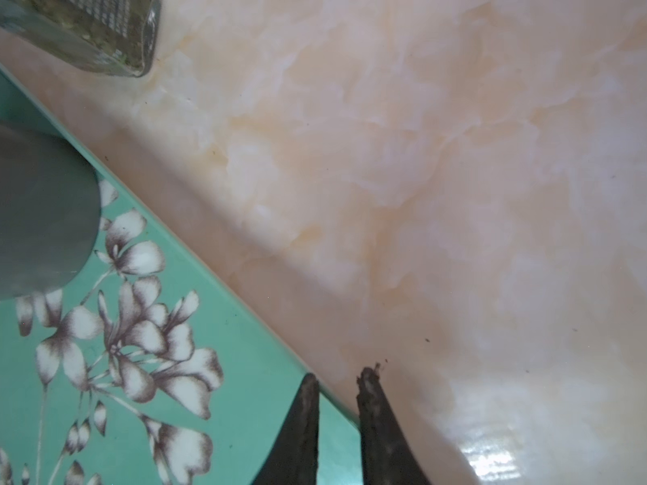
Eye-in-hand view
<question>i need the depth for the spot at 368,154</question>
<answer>Approx. 11.0 cm.</answer>
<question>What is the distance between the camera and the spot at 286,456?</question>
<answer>Approx. 6.3 cm.</answer>
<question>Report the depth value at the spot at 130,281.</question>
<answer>Approx. 13.4 cm.</answer>
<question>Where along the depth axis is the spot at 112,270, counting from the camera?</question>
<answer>Approx. 13.7 cm.</answer>
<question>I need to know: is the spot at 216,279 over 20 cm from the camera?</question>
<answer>No.</answer>
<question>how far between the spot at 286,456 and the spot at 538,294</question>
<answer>Approx. 9.5 cm.</answer>
